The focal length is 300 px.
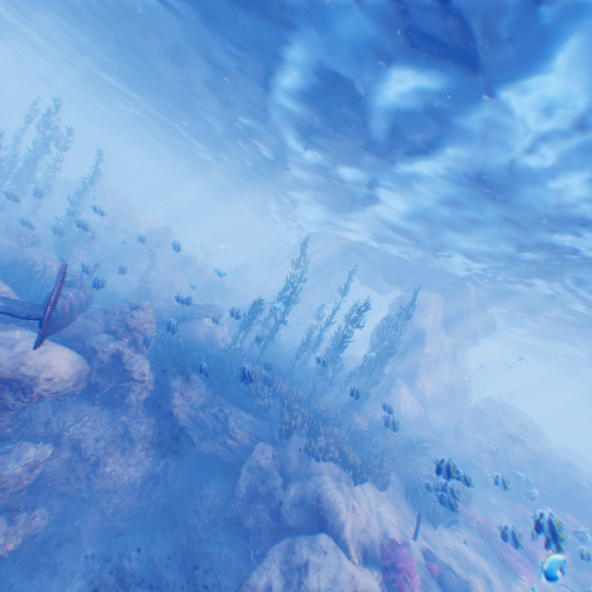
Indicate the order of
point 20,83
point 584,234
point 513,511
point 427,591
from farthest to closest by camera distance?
1. point 20,83
2. point 513,511
3. point 584,234
4. point 427,591

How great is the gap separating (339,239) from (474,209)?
742 inches

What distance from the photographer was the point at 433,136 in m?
10.7

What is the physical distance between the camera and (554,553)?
14.6ft

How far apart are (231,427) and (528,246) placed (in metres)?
15.8

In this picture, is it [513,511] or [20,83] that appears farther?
[20,83]

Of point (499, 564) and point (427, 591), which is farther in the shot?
point (499, 564)

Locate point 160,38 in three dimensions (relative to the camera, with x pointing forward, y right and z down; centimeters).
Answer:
(1401, -641, -1219)

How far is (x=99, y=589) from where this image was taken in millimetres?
9469

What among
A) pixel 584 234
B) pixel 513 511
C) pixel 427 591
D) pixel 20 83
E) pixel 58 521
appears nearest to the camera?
pixel 427 591

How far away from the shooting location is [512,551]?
39.9 ft

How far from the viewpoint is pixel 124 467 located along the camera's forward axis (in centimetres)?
1000

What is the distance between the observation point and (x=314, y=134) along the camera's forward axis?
49.1 feet

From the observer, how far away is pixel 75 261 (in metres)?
18.0

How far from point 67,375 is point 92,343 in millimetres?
1632

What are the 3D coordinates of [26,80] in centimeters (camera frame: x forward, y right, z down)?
(4331, -3945, -3160)

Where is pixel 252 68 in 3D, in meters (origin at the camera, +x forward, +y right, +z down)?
(12.48, -1.81, -9.58)

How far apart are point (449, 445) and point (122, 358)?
18.8 metres

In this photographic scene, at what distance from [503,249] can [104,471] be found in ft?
66.2

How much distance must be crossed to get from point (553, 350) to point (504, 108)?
3255cm

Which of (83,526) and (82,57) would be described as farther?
(82,57)

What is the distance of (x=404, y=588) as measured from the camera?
7.76 metres

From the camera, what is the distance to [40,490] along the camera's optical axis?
29.4 feet
